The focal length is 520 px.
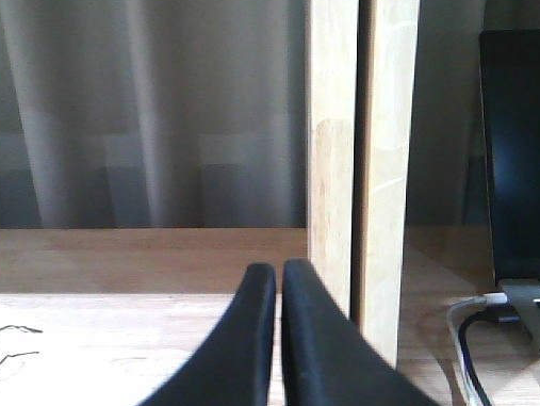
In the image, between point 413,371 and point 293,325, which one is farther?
point 413,371

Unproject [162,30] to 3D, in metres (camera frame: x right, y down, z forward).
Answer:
(-0.118, -0.190, 0.573)

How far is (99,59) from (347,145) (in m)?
0.45

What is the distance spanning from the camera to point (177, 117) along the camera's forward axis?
0.62 meters

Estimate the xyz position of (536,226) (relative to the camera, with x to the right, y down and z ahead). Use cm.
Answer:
(22.0, 1.9, 43.8)

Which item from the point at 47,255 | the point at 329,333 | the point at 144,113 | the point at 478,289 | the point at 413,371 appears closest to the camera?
the point at 329,333

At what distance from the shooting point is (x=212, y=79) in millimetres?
598

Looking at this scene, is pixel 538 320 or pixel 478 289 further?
pixel 478 289

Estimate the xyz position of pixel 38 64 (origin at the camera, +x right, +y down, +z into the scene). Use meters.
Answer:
(-0.257, -0.155, 0.587)

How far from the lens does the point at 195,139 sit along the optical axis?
62.2 cm

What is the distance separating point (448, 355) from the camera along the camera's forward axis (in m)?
0.39

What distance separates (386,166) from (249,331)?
0.530 ft

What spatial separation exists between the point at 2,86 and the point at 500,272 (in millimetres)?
553

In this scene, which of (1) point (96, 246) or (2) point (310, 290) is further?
(1) point (96, 246)

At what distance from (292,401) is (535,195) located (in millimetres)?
356

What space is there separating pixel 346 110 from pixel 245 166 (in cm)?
40.4

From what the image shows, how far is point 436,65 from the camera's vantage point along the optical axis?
555 mm

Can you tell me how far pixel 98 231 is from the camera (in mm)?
586

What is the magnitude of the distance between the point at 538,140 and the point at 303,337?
43.3cm

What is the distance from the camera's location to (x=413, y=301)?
0.46 metres

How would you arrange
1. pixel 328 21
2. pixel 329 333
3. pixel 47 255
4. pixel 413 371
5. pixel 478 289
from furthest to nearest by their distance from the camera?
pixel 47 255 > pixel 478 289 > pixel 413 371 > pixel 328 21 > pixel 329 333

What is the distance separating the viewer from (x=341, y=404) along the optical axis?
0.07 m

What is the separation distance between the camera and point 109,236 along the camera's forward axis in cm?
57.7
